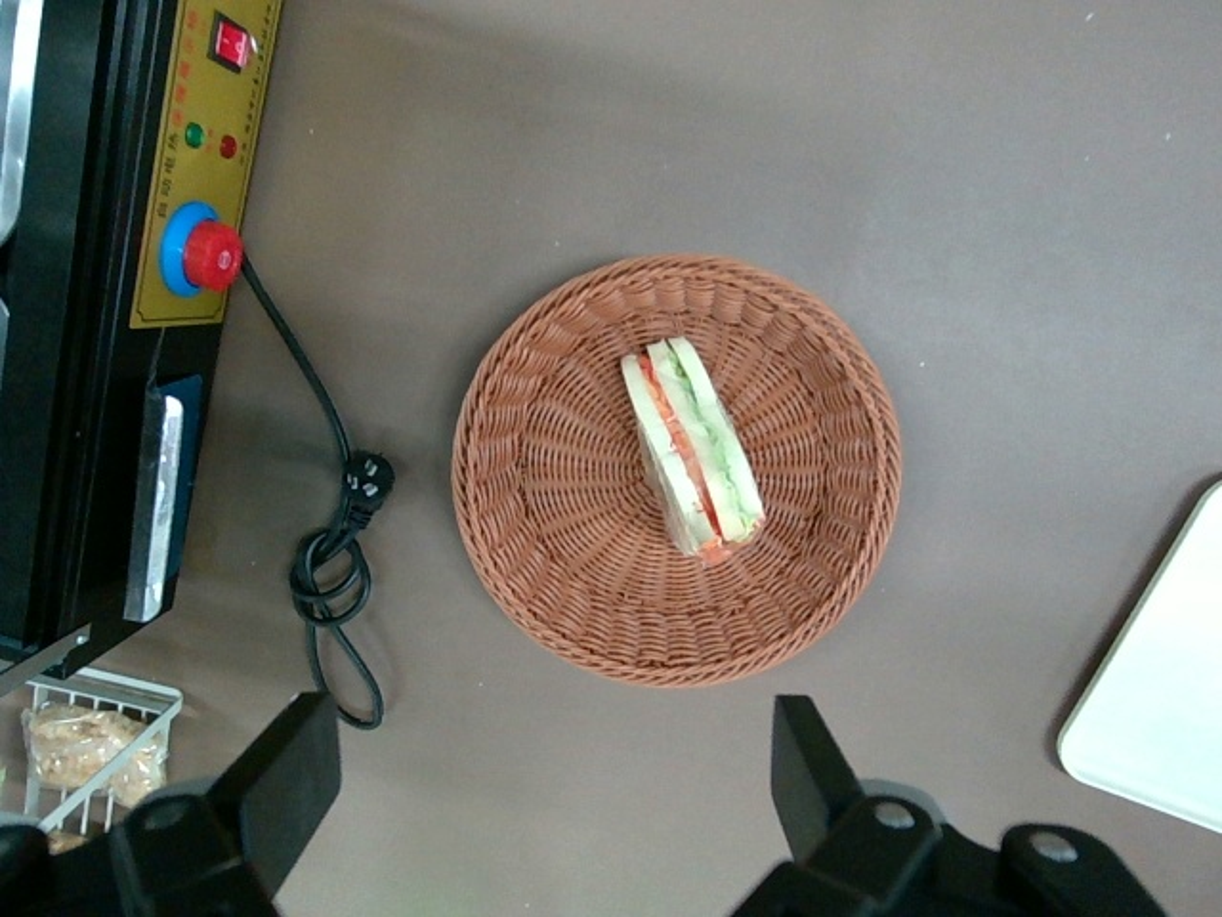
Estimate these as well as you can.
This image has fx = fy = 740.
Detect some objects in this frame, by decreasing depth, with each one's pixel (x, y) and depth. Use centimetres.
white wire basket: [86, 810], 57.3 cm
plastic-wrapped bread: [67, 746], 57.0 cm
white rectangular board: [1146, 728], 56.8 cm
brown wicker basket: [560, 524], 54.3 cm
black power cord: [367, 480], 52.8 cm
wrapped sandwich: [701, 474], 43.3 cm
black toaster oven: [128, 138], 38.1 cm

